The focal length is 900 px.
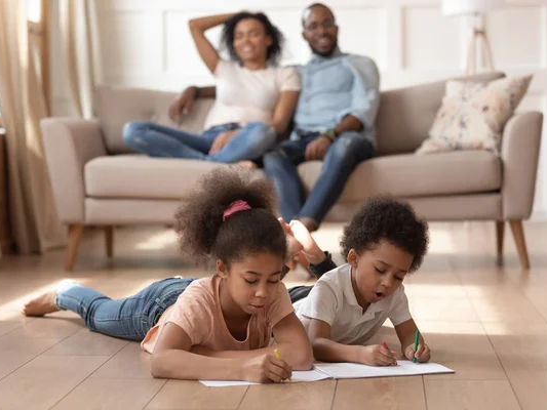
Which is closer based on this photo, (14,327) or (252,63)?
(14,327)

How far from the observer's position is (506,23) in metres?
5.62

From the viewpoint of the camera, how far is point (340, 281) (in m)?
2.11

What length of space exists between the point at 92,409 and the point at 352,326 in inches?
27.8

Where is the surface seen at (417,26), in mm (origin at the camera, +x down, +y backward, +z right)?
(-1118, -5645, 897)

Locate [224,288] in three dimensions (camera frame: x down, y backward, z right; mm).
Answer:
(180, -1951, -106)

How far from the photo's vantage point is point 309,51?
18.7 ft

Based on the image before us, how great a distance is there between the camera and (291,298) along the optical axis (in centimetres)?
250

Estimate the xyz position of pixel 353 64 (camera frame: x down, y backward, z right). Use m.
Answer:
(-0.65, -4.15, 0.37)

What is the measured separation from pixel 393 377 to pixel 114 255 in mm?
2586

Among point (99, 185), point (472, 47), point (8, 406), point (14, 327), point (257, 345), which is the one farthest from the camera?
point (472, 47)

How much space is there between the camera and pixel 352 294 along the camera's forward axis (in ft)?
6.90

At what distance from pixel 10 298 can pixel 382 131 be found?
6.22 ft

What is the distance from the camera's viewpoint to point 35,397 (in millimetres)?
1776

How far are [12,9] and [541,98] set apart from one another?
127 inches

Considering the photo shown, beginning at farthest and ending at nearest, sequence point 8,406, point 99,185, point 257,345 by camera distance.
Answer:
point 99,185, point 257,345, point 8,406

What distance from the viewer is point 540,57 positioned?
561 centimetres

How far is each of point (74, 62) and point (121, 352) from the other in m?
3.22

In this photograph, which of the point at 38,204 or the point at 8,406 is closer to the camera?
the point at 8,406

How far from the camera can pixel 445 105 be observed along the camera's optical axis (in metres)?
4.02

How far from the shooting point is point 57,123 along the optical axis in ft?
12.4

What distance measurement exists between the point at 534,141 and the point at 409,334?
5.79 ft

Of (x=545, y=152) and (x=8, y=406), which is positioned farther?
(x=545, y=152)
